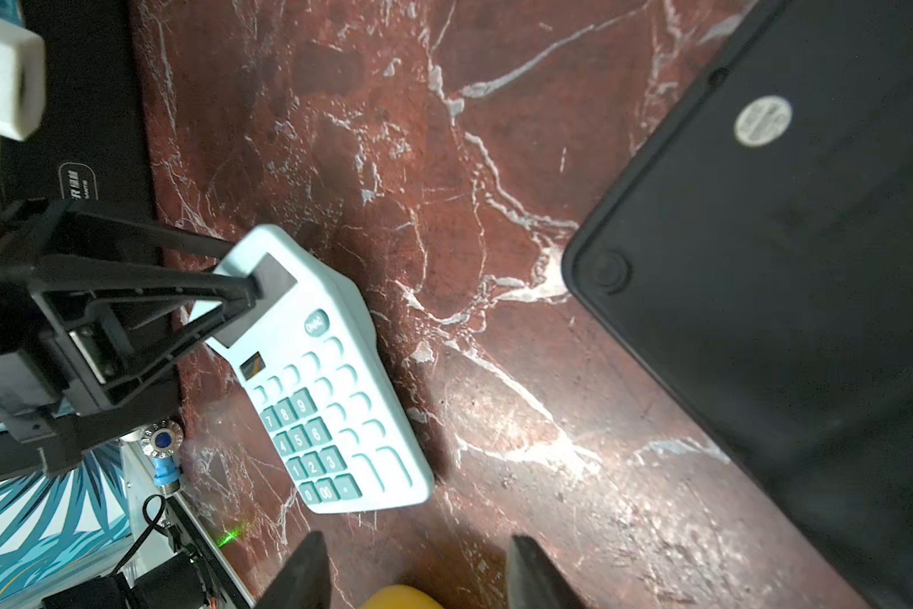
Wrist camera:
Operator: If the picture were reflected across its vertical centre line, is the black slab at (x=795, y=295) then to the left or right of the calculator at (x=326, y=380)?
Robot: left
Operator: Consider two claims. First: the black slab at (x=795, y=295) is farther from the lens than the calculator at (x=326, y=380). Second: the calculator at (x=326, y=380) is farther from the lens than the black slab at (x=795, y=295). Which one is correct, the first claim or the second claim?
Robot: the second claim
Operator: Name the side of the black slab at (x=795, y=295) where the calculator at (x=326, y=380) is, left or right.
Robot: left
